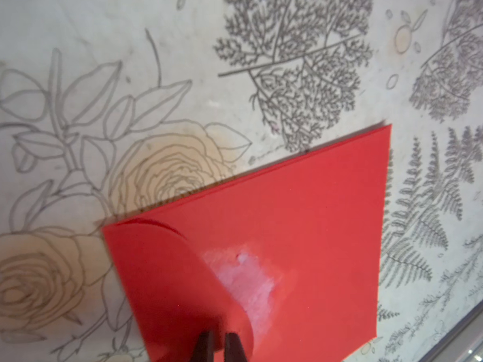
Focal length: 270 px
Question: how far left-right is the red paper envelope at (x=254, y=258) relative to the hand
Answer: Right by 10 mm.

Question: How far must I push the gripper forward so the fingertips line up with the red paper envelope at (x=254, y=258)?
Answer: 12 mm.

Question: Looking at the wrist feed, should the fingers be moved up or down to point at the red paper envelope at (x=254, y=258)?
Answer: Up.

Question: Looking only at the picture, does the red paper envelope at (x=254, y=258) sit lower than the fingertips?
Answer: No.

